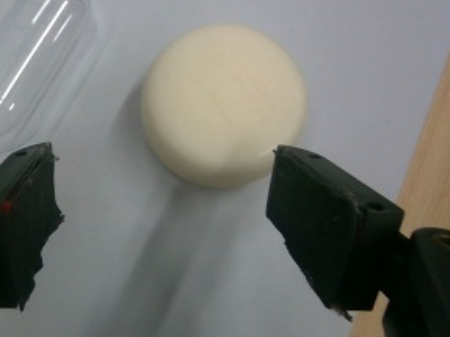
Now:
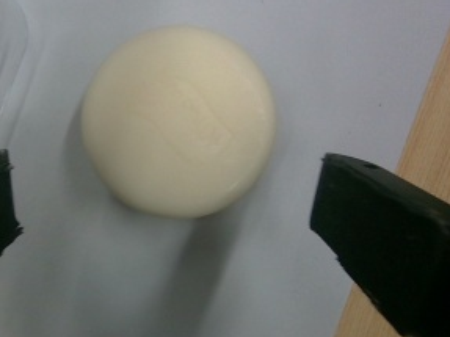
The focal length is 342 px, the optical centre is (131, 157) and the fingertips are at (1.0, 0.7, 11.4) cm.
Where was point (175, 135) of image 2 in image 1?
[226, 100]
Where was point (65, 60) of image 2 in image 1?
[129, 50]
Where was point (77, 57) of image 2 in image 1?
[140, 49]
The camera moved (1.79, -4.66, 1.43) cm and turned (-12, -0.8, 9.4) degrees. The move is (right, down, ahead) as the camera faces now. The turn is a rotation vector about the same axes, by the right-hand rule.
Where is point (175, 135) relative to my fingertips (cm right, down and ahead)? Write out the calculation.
Same point in image 1: (226, 100)
Lens distortion: small
With the camera's turn undone = (226, 100) rotated by (12, 0.8, -9.4) degrees = (220, 6)
Parallax in y = 6 - 135 = -129 px
Pixels from centre = 6 - 157 = -151 px
Depth = (focal length · move down - pixels from centre · move ahead) / parallax = (342 · (-4.66) - (-151) · 1.43) / (-129) = (-1593.72 - (-215.93)) / (-129) = -1377.79 / (-129) = 10.7 cm
Right of the camera = (x - centre x) · depth / focal length = (175 - 131) · 10.7 / 342 = 1.4 cm
Down from the camera = (y - centre y) · depth / focal length = (135 - 157) · 10.7 / 342 = -0.7 cm
Offset = (right, down, depth) - fingertips = (1.4, -0.7, 10.7) - (1.0, 0.7, 11.4) = (0.4, -1.4, -0.7) cm
Is that point where the fingertips would close? maybe
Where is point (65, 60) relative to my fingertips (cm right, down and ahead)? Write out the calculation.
Same point in image 1: (129, 50)
Lens distortion: small
With the camera's turn undone = (129, 50) rotated by (12, 0.8, -9.4) degrees = (108, -33)
Parallax in y = -33 - 60 = -93 px
Pixels from centre = -33 - 157 = -190 px
Depth = (focal length · move down - pixels from centre · move ahead) / parallax = (342 · (-4.66) - (-190) · 1.43) / (-93) = (-1593.72 - (-271.7)) / (-93) = -1322.02 / (-93) = 14.2 cm
Right of the camera = (x - centre x) · depth / focal length = (65 - 131) · 14.2 / 342 = -2.7 cm
Down from the camera = (y - centre y) · depth / focal length = (60 - 157) · 14.2 / 342 = -4.0 cm
Offset = (right, down, depth) - fingertips = (-2.7, -4.0, 14.2) - (1.0, 0.7, 11.4) = (-3.7, -4.7, 2.8) cm
Is that point where the fingertips would close? no
